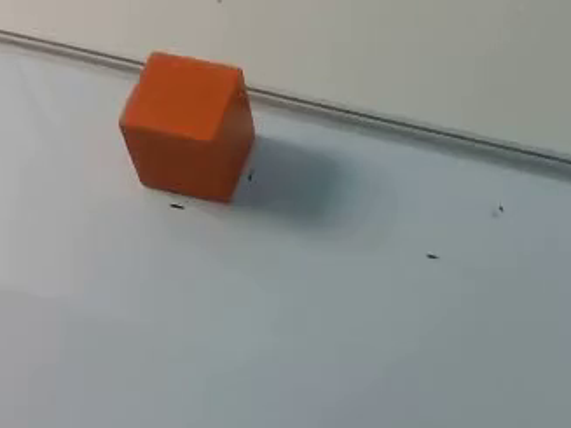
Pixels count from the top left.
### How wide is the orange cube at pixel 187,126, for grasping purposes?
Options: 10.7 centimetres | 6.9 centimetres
6.9 centimetres

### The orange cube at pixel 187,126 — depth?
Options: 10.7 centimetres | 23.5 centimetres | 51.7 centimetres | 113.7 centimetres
51.7 centimetres

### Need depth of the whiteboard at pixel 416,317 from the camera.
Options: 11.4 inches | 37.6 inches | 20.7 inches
20.7 inches

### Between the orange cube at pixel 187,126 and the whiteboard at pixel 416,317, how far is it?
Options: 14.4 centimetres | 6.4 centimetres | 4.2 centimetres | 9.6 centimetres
14.4 centimetres

